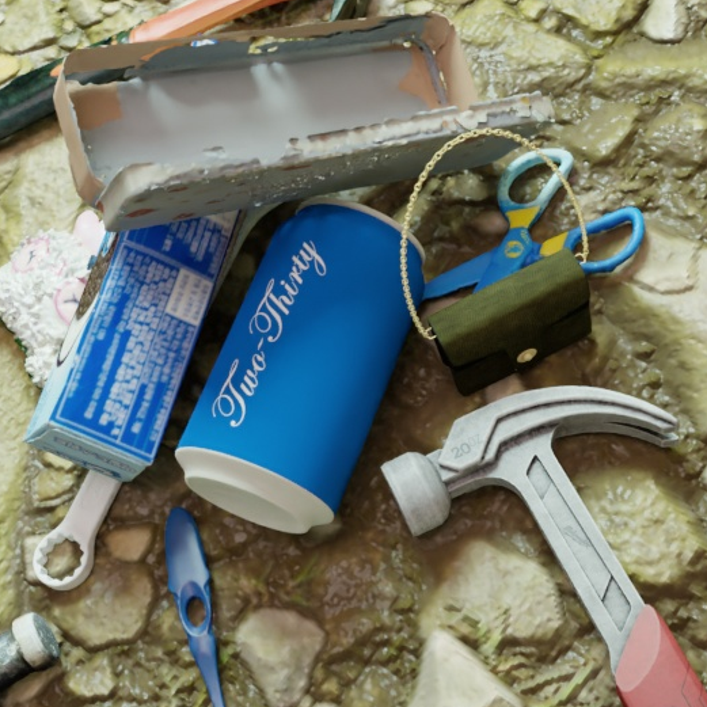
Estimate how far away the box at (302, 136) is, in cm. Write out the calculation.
Opposite edges: (74, 180), (549, 101)
Real span ≈ 22.9 cm
Span in the image = sqrt((549 - 74)^2 + (180 - 101)^2) = 482 px
Focal length ≈ 1250 px
Distance from the camera = focal length * real span / span in the image = 1250 * 22.9 / 482 = 59.4 cm
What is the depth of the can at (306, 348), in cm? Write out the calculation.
Opposite edges: (371, 209), (240, 518)
Real span ≈ 15.9 cm
Span in the image = sqrt((371 - 240)^2 + (518 - 209)^2) = 336 px
Distance from the camera = focal length * real span / span in the image = 1250 * 15.9 / 336 = 59.2 cm
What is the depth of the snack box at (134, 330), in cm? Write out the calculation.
Opposite edges: (208, 214), (111, 478)
Real span ≈ 14.2 cm
Span in the image = sqrt((208 - 111)^2 + (478 - 214)^2) = 281 px
Distance from the camera = focal length * real span / span in the image = 1250 * 14.2 / 281 = 63.2 cm
